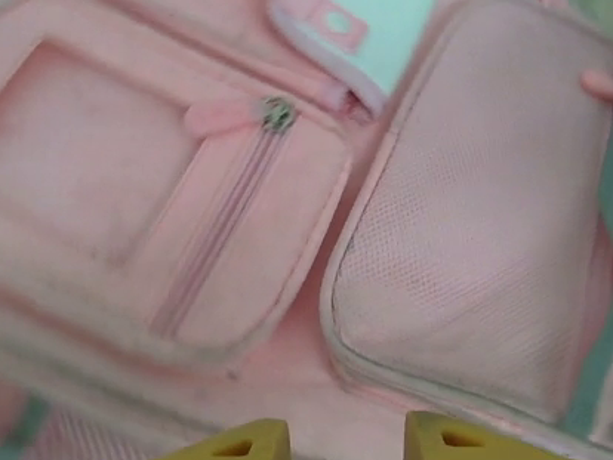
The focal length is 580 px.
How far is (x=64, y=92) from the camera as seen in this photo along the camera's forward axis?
0.794 feet

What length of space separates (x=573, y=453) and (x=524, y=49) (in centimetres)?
18.1

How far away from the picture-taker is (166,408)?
0.659 ft

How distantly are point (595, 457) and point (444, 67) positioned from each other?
0.172 metres

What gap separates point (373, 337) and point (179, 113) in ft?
0.395

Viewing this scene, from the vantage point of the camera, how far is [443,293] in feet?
0.710

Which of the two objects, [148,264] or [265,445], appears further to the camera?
[148,264]

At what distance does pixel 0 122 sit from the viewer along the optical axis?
0.232 meters

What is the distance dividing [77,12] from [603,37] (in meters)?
0.254

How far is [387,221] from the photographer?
0.226 metres

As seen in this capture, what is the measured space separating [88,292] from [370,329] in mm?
101

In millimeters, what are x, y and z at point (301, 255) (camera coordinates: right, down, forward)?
(-2, 9, 216)

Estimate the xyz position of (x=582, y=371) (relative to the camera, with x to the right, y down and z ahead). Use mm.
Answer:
(105, 54, 212)

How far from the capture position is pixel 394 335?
0.208 m

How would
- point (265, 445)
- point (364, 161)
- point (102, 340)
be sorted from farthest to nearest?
point (364, 161), point (102, 340), point (265, 445)

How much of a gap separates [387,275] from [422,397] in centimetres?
4.6

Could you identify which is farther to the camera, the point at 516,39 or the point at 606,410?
the point at 516,39

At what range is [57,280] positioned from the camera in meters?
0.208

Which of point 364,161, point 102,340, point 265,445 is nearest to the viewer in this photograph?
point 265,445

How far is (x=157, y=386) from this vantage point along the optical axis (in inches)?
7.96

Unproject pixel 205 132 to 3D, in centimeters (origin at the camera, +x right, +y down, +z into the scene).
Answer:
(-4.0, -3.9, 23.4)

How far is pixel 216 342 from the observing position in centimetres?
20.3

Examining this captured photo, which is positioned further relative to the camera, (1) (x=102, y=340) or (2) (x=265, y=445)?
(1) (x=102, y=340)
